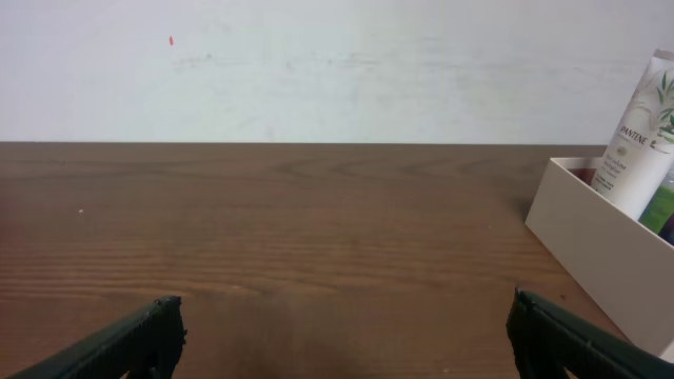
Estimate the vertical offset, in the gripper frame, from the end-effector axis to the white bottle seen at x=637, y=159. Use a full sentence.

The gripper's vertical error to the white bottle seen at x=637, y=159, expressed in its own frame, is 3.5 cm down.

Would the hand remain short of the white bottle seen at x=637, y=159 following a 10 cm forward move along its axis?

Yes

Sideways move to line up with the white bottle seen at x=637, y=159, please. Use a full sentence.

The sideways correction needed to align the end effector with the white bottle seen at x=637, y=159 is 26.3 cm right.

